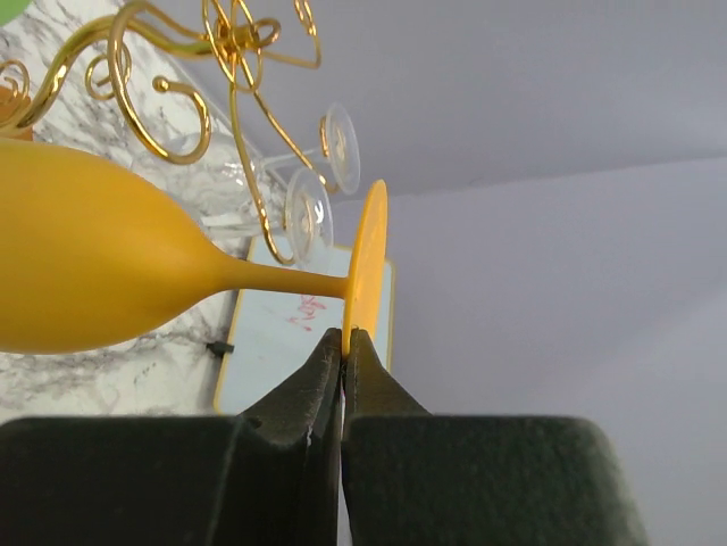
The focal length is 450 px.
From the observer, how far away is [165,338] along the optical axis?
60.9 cm

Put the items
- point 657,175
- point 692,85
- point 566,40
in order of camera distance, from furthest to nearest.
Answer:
point 657,175 → point 692,85 → point 566,40

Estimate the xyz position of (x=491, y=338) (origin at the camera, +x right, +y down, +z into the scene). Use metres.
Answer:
(0.242, 0.116, 0.868)

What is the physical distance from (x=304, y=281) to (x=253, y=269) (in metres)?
0.019

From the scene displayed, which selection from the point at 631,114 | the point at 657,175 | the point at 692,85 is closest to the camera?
the point at 692,85

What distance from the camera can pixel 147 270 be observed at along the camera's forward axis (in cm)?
14.1

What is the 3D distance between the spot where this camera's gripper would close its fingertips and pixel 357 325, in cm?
0.5

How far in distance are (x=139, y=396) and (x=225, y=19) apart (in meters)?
0.481

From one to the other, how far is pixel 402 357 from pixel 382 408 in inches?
33.50

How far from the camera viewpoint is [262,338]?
0.730m

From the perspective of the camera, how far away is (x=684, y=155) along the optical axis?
83.6cm

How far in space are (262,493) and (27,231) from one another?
0.124 metres

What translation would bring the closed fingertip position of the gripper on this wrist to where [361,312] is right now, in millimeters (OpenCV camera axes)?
(5, -7, 7)

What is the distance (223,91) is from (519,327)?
682mm

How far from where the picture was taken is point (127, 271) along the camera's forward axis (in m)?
0.139

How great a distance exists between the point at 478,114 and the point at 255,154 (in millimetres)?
434

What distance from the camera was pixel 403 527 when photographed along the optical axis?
0.029 meters

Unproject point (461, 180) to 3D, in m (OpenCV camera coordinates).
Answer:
(0.204, -0.212, 0.962)

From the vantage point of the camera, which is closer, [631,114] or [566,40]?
[566,40]

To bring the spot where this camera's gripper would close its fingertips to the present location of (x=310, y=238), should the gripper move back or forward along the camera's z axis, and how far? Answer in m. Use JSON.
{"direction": "forward", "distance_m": 0.126}

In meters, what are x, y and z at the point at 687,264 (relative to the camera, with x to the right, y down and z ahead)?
(0.577, -0.025, 0.792)

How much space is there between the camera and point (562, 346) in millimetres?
818

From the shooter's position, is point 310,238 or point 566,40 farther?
point 566,40

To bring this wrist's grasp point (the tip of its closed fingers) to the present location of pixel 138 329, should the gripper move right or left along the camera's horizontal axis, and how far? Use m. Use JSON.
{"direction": "left", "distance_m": 0.073}

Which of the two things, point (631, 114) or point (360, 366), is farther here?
point (631, 114)

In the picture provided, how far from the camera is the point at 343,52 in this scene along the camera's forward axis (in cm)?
65.2

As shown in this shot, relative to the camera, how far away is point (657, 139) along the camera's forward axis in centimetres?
79.7
